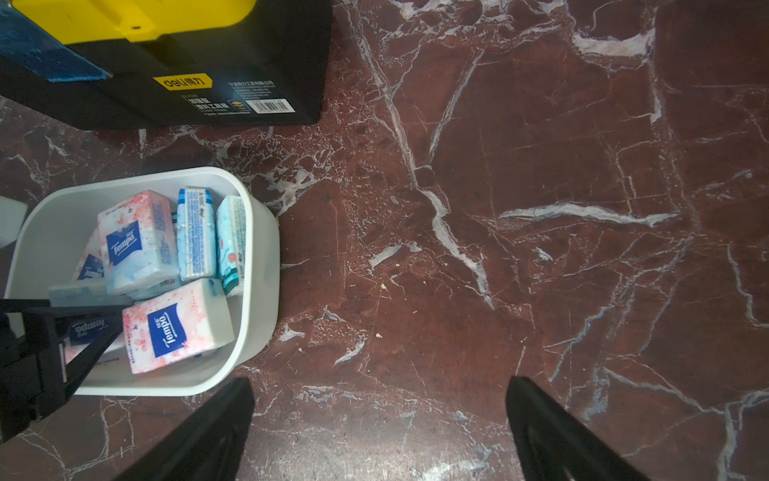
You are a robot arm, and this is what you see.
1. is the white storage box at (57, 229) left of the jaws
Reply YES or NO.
YES
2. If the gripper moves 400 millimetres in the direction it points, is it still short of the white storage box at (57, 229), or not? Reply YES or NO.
NO
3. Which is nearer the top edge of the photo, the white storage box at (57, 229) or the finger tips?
the white storage box at (57, 229)
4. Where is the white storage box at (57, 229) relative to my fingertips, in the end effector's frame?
326 millimetres to the left, 28 millimetres down and 181 millimetres forward
